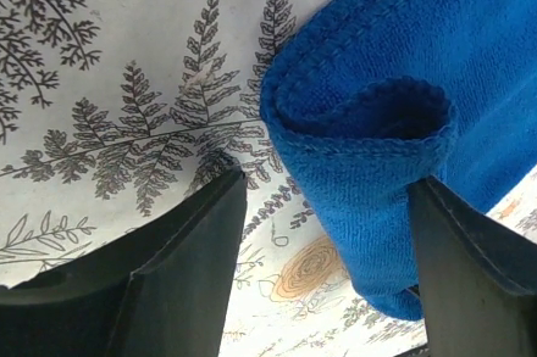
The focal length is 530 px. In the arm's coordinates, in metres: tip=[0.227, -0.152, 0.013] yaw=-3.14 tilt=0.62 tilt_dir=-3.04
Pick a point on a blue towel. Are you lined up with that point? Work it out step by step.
Blue towel: at (436, 79)
Spot straight below the gripper: (323, 178)
Offset right in the picture ~ 0.043 m
Offset up in the picture ~ 0.013 m
Picture right, in the arm's axes = (cos(yaw), sin(yaw)) = (cos(-3.14), sin(-3.14)) = (-1.000, -0.002)
Picture up, in the arm's axes = (-sin(yaw), cos(yaw)) = (0.002, -1.000)
Move = offset right * picture right + offset up * picture up = 0.043 * (-1.000, -0.002) + 0.013 * (0.002, -1.000) = (-0.043, -0.013) m
Target = tip + move = (0.227, -0.152) + (-0.043, -0.013) = (0.184, -0.165) m
Length of the move = sqrt((-0.043)**2 + (-0.013)**2) = 0.045 m
Lined up (within 0.02 m)? 0.045 >= 0.02, so no
